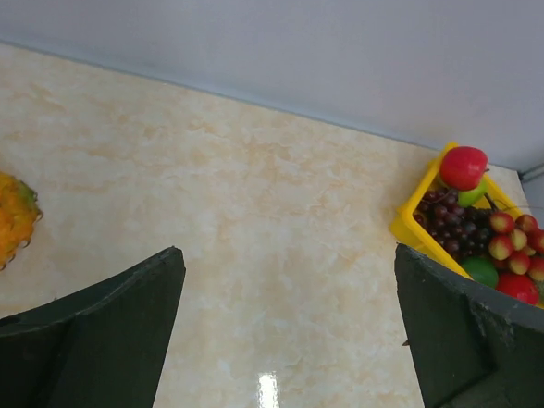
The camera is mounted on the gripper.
Estimate the distance between the camera and the surface at (152, 136). (Unit: inches) Roughly is fine.
Answer: ~20 in
camera to the surface at (416, 260) distance pls
(Unit: inches) Roughly is fine.
Answer: ~5 in
Is the surface at (511, 341) in excess of 1 in from the lens?
Answer: yes
depth from camera for the surface at (148, 9)
(Unit: inches) Roughly is fine.
Answer: ~18 in
Measured from the camera, is the surface at (274, 256) farther than the surface at (342, 117)?
Answer: no
What depth does the camera see the surface at (236, 189) at? (Unit: inches) Roughly is fine.
Answer: ~21 in
